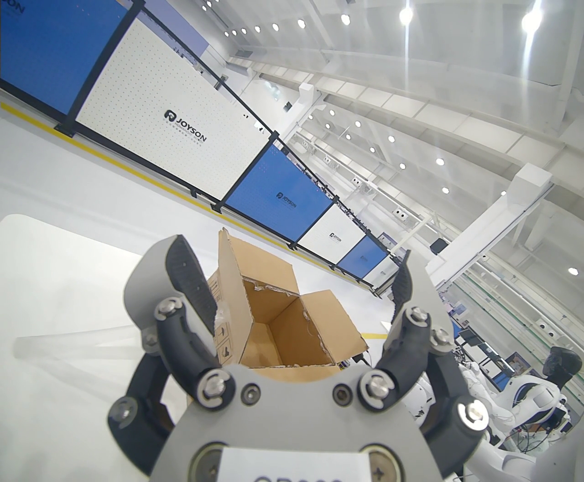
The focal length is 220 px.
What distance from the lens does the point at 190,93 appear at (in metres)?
1.92

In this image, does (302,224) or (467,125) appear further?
(467,125)

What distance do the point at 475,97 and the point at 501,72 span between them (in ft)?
3.45

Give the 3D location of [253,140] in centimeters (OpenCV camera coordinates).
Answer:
(-49.5, -113.6, 243.9)

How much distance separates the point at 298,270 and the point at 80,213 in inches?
101.67

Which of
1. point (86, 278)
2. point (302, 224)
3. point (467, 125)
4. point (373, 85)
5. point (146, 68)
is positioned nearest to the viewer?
point (86, 278)

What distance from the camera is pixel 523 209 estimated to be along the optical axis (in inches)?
247.54

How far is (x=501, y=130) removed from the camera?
6857 mm

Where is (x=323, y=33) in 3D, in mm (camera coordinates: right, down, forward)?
(1037, -8534, 8485)

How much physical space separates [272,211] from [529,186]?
7578 mm

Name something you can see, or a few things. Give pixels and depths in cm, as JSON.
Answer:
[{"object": "high white beamed ceiling", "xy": [456, 113], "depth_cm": 778.4}]

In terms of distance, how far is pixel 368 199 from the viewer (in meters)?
10.01

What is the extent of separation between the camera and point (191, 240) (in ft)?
6.32

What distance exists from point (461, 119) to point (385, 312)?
7.65 m

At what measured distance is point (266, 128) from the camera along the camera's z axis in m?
2.42

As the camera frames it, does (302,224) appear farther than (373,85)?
No

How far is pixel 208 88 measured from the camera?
1954mm

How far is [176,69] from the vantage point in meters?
1.77
